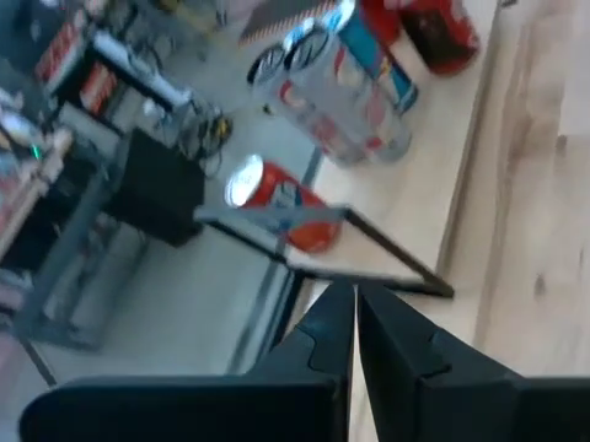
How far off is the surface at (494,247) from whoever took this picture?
367 mm

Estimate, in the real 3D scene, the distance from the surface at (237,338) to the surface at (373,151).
1589 mm

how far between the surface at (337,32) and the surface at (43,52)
3065 mm

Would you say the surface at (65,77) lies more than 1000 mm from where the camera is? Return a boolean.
true

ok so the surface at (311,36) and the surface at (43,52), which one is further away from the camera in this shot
the surface at (43,52)

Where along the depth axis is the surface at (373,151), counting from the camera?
435 mm

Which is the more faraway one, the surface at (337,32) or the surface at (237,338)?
the surface at (237,338)

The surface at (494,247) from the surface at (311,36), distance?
265 mm

